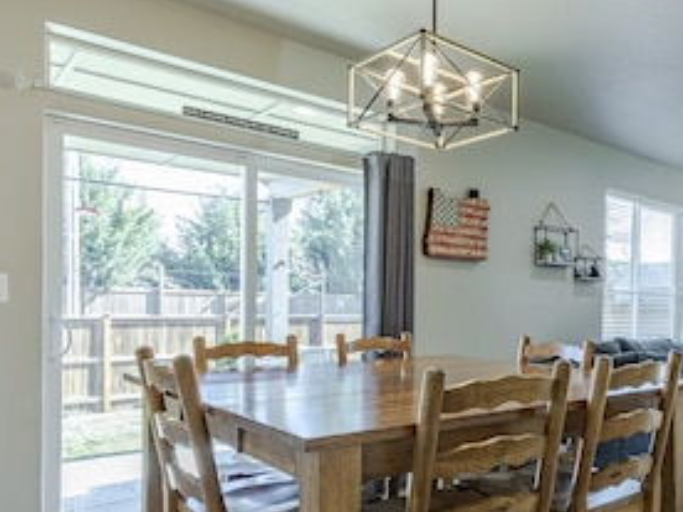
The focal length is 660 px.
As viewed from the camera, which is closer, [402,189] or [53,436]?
[53,436]

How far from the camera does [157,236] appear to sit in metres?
3.60

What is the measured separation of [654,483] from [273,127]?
108 inches

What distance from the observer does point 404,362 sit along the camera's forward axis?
262 centimetres

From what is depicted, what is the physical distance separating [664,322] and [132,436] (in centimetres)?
497

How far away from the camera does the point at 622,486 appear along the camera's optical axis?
5.98 ft

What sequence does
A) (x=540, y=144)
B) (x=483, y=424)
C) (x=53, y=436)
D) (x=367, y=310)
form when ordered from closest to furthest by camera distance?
1. (x=483, y=424)
2. (x=53, y=436)
3. (x=367, y=310)
4. (x=540, y=144)

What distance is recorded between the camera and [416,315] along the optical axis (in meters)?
4.22

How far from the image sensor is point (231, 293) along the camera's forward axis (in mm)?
3743

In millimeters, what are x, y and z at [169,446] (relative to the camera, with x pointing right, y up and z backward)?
(-434, -518, -1862)

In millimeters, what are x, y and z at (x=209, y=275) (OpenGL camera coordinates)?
(-643, -124, -3708)

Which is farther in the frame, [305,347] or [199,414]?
[305,347]

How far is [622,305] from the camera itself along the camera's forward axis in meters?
5.74

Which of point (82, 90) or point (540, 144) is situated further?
point (540, 144)

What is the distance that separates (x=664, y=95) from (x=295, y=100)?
7.72ft

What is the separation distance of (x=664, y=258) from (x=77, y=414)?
5277mm

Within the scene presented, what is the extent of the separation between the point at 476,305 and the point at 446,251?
527 mm

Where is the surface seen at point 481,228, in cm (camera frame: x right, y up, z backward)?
(99, 18, -446)

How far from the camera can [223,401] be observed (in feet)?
5.90

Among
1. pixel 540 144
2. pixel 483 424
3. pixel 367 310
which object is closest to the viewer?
pixel 483 424

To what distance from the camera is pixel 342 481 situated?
4.33 feet

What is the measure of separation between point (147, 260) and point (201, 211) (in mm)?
370

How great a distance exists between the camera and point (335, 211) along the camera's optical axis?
4.13m
